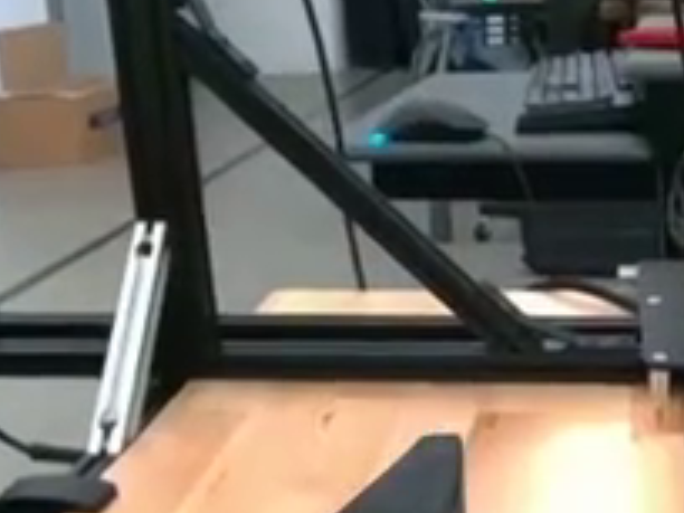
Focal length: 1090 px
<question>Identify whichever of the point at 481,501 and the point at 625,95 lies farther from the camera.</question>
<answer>The point at 625,95</answer>
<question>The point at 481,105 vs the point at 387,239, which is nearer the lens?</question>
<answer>The point at 387,239</answer>
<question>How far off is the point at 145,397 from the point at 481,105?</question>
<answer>67.8 cm</answer>
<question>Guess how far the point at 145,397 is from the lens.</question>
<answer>71.1 cm</answer>
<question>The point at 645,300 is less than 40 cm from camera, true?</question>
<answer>No</answer>
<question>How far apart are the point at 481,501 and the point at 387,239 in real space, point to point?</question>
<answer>21.3 cm</answer>
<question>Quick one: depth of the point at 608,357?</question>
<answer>67.4 cm</answer>
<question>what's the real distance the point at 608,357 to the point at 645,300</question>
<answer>8.1 cm</answer>
